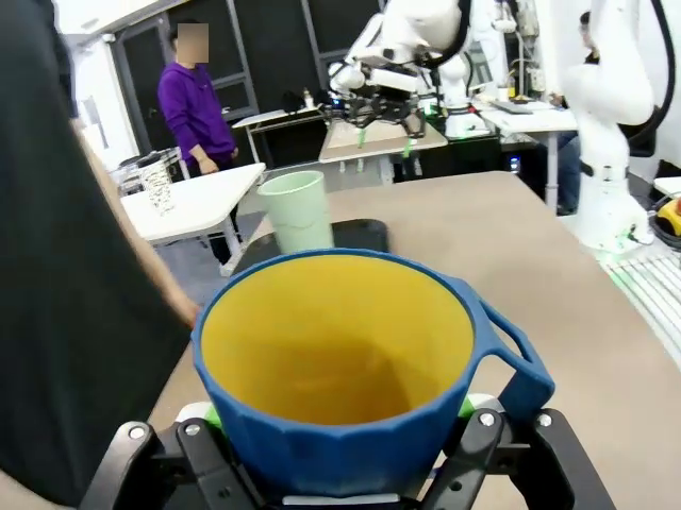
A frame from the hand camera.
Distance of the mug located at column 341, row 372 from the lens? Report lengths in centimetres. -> The mug located at column 341, row 372 has a depth from the camera of 13.7 cm.
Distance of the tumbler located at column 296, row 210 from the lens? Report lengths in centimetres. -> The tumbler located at column 296, row 210 sits 48.4 cm from the camera.
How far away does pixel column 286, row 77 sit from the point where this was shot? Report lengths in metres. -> The z-distance from the camera to pixel column 286, row 77 is 4.289 m.
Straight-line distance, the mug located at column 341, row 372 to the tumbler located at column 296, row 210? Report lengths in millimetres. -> A string stretched from the mug located at column 341, row 372 to the tumbler located at column 296, row 210 would measure 367 mm.
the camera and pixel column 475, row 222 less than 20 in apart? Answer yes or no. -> No
